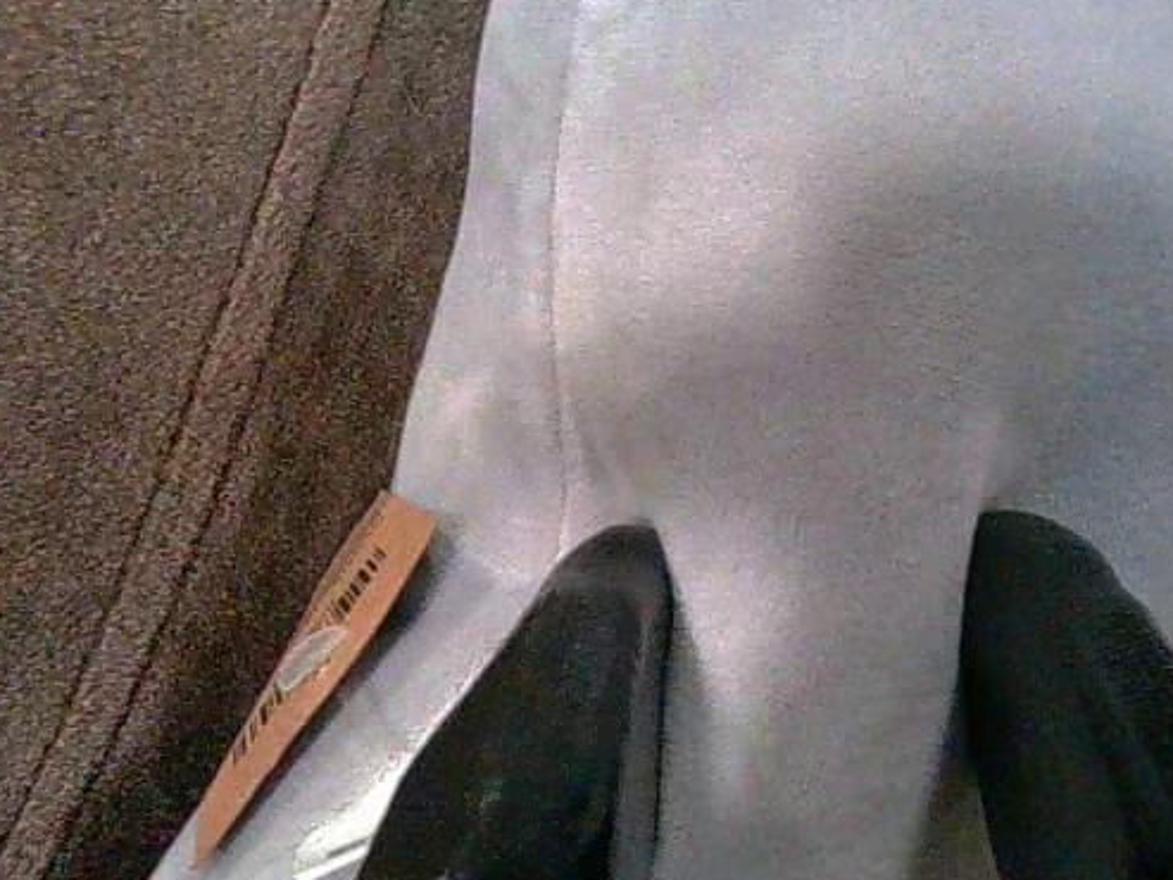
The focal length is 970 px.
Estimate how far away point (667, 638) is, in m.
0.089
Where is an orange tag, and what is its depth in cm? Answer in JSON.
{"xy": [384, 548], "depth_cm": 12.9}
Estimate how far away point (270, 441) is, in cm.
13.1
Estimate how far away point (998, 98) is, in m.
0.089
